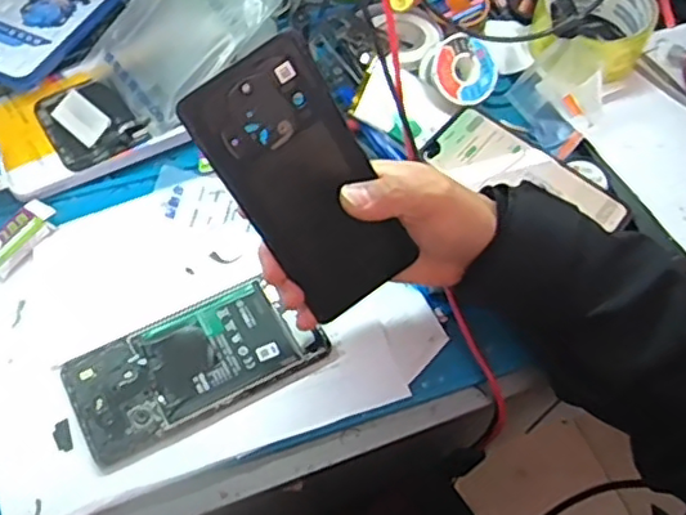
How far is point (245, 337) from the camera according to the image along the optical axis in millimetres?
480

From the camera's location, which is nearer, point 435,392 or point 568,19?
point 435,392

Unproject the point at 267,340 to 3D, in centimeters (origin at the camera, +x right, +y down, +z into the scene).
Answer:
(-5.1, 5.5, 48.2)

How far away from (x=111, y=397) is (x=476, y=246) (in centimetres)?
24.4

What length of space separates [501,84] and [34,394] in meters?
0.438

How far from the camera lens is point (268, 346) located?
0.479 m

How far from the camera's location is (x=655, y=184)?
0.559 m

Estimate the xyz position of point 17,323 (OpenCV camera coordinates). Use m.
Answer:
(-0.217, 0.044, 0.476)

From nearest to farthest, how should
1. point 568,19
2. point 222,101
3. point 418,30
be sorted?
1. point 222,101
2. point 568,19
3. point 418,30

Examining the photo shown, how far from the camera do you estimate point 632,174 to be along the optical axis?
1.838ft

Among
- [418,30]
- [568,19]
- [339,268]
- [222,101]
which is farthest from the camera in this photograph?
[418,30]

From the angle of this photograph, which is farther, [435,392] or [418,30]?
[418,30]

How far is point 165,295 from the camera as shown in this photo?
498mm

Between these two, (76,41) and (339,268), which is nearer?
(339,268)

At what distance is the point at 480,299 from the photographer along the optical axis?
1.525ft

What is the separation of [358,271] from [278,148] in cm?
8.7

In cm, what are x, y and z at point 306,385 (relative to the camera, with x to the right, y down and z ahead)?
(-2.4, 8.4, 47.5)

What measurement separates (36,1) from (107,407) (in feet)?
1.047

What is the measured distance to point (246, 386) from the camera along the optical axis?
0.464m

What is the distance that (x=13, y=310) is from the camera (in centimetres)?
47.9

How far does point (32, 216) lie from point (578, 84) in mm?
423

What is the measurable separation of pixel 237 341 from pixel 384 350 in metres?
0.099

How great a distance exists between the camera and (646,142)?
581mm
